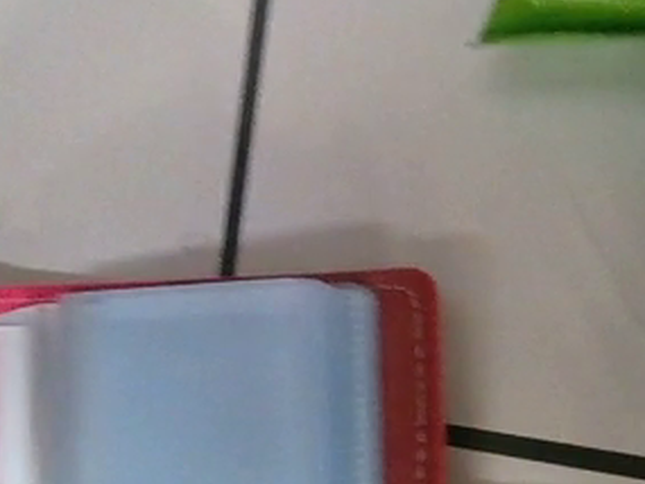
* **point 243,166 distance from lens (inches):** 7.2
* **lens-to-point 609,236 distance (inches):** 6.2
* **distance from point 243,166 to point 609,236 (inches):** 2.8
